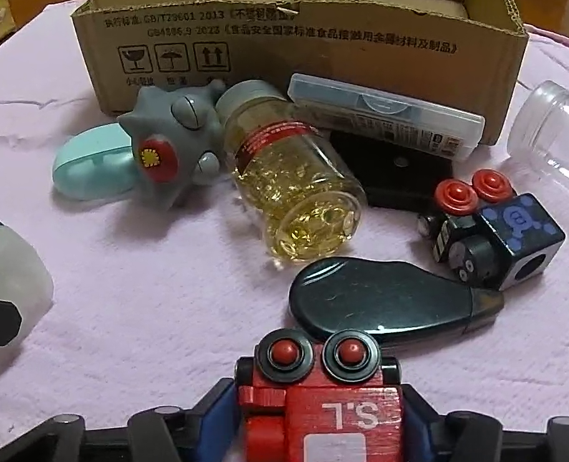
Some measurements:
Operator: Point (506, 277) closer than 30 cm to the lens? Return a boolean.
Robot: true
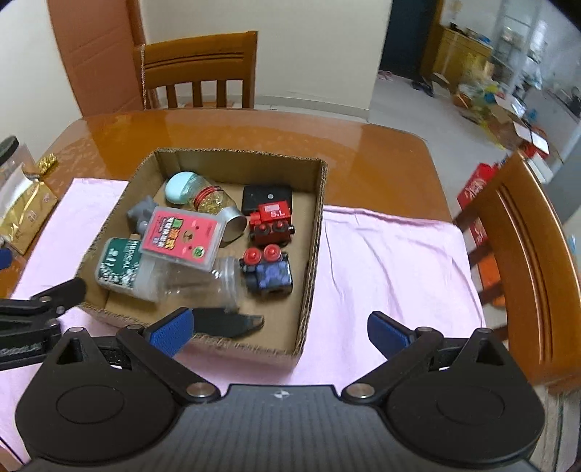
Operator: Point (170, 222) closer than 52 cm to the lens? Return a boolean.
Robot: true
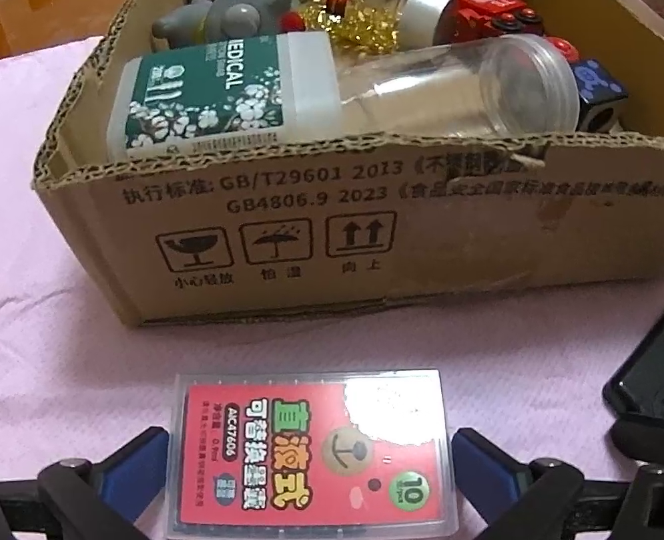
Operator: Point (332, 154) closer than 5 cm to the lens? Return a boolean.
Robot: false
